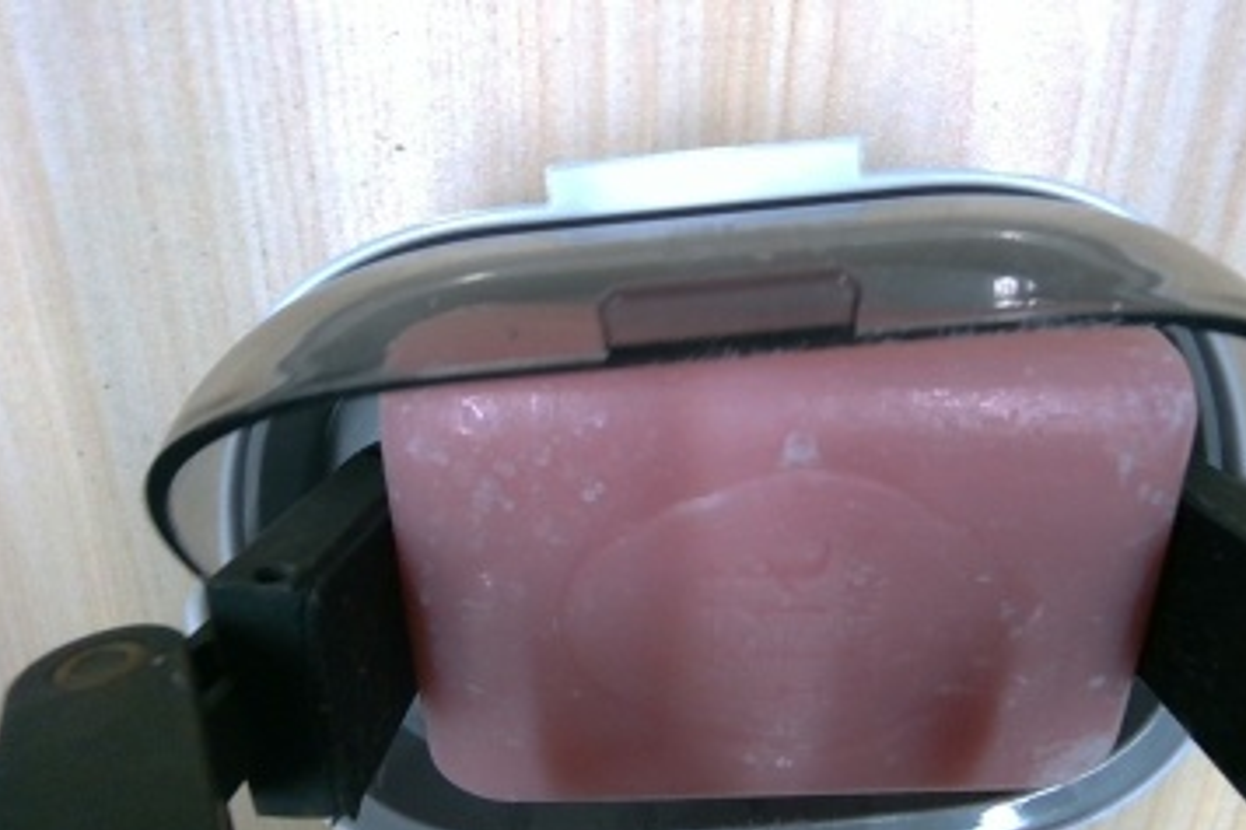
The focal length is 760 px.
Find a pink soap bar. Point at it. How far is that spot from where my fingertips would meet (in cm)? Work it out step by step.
Where the fingertips would meet: at (758, 464), depth ≈ 11.2 cm
Pink soap bar: at (778, 569), depth ≈ 7.3 cm
Ahead = object depth - fingertip depth = 7.3 - 11.2 = -3.9 cm
Right of the fingertips ≈ -0.1 cm
Down from the fingertips ≈ 0.8 cm
Distance = √(ahead² + right² + down²) = √((-3.9)² + (-0.1)² + 0.8²) = 4.0 cm
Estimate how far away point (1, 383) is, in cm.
13.0
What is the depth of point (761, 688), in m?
0.078
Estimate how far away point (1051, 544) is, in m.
0.073
